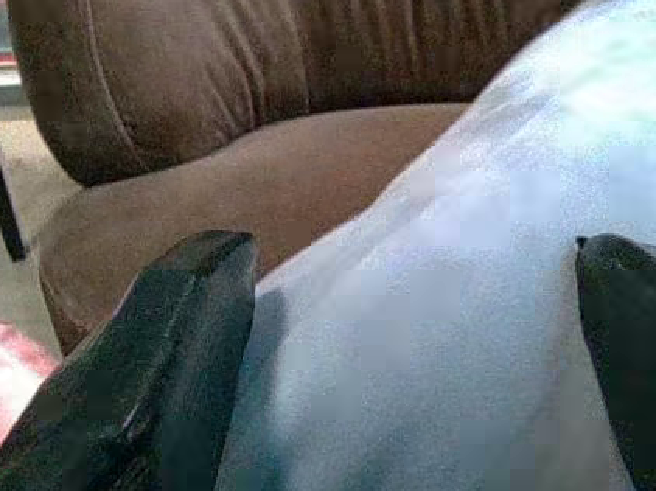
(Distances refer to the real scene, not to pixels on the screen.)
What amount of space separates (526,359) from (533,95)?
6.6cm

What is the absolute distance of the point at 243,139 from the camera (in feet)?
2.21

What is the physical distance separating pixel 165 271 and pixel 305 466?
3.6 cm

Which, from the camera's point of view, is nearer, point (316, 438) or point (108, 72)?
point (316, 438)

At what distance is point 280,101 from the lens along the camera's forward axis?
74.3cm

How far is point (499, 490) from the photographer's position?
9.7 cm

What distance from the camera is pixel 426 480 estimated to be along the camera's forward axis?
3.77 inches

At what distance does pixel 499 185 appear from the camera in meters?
0.11

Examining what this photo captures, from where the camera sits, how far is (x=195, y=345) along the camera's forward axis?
74 millimetres

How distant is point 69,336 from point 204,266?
43.4 cm

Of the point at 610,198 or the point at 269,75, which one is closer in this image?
the point at 610,198

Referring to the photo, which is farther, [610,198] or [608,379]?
[610,198]

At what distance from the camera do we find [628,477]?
0.09 metres

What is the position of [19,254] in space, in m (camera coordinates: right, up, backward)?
(-0.571, -0.014, -1.203)

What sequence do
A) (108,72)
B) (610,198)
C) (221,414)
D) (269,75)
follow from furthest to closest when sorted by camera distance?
(269,75), (108,72), (610,198), (221,414)

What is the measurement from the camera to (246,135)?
2.226 feet

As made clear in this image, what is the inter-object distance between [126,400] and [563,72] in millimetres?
123

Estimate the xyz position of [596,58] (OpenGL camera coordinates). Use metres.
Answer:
(0.066, 0.046, -0.148)

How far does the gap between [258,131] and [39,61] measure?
23.1 centimetres

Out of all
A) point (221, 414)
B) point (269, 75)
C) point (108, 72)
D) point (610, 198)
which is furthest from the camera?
point (269, 75)

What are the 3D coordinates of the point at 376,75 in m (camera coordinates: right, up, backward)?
(0.060, 0.210, -0.763)

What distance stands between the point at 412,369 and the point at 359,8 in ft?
2.32

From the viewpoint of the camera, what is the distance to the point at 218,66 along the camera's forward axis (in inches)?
25.96
